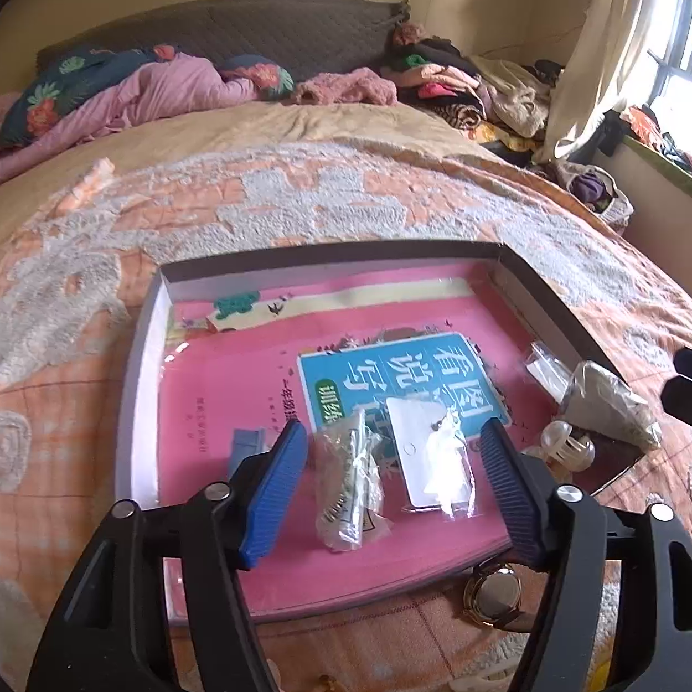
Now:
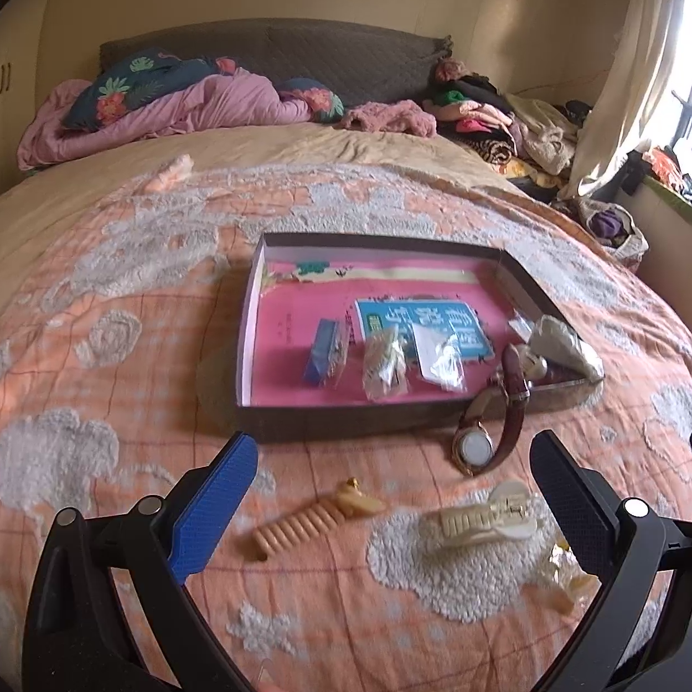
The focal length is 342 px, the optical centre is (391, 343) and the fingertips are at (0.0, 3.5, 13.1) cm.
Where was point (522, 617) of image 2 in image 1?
out of view
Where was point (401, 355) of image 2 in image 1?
[372, 475]
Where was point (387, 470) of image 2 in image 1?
[373, 650]
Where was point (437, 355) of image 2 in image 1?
[429, 454]
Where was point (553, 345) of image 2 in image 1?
[601, 411]
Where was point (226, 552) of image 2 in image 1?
out of view
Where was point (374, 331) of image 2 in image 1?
[328, 421]
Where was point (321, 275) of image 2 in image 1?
[248, 317]
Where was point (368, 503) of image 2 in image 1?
out of view
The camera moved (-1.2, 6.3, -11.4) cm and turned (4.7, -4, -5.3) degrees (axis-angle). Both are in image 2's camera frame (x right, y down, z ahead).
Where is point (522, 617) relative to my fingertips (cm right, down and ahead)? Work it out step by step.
In image 1: out of view, so can't triangulate
Depth by eye: about 14.8 cm
Right of the camera: about 8.1 cm
Down from the camera: about 16.9 cm
Offset = (right, down, depth) - fingertips = (8.1, 16.9, 14.8) - (0.0, 3.5, 13.1) = (8.1, 13.4, 1.7) cm
If I closed now, would that point be between the fingertips? no
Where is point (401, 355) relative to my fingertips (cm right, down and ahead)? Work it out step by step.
In image 1: (372, 475)
Lens distortion: small
With the camera's turn undone = (372, 475) rotated by (-4.7, 4, 5.3) degrees = (382, 507)
Disparity in y = 507 - 355 = 152 px
Pixels from centre = 507 - 343 = 164 px
Depth = (focal length * move down - pixels from centre * move ahead) / disparity = (342 * 6.3 - 164 * (-11.4)) / 152 = (2154.6 - (-1869.6)) / 152 = 4024.2 / 152 = 26.5 cm
Right of the camera = (x - centre x) * depth / focal length = (401 - 391) * 26.5 / 342 = 0.8 cm
Down from the camera = (y - centre y) * depth / focal length = (355 - 343) * 26.5 / 342 = 0.9 cm
Offset = (right, down, depth) - fingertips = (0.8, 0.9, 26.5) - (0.0, 3.5, 13.1) = (0.8, -2.6, 13.4) cm
If I closed now, would that point be between the fingertips? no
